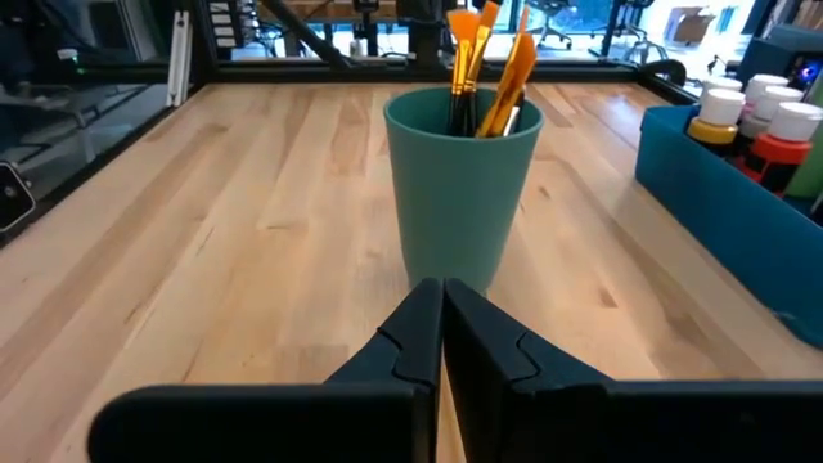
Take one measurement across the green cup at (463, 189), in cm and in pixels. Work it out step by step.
True span ~ 6.9 cm
Opposite edges: (393, 183), (519, 195)
Span in the image = sqrt((519 - 393)**2 + (195 - 183)**2) = 127 px
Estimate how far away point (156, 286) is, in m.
0.29
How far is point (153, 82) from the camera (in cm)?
70.1
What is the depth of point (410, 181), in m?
0.22
